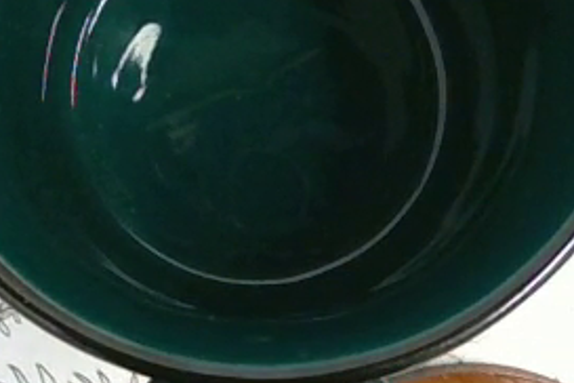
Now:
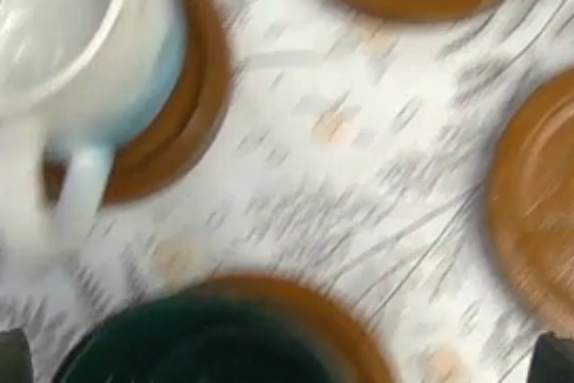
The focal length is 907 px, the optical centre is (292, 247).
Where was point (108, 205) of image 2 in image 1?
out of view
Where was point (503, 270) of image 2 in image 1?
out of view
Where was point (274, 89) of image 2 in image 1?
out of view
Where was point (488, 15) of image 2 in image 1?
out of view
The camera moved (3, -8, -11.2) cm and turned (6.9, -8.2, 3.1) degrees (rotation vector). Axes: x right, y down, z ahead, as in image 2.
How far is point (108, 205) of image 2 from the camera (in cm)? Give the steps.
In image 1: out of view, so can't triangulate
Depth ~ 34.0 cm
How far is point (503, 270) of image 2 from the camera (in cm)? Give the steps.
In image 1: out of view, so can't triangulate
Depth ~ 31.8 cm
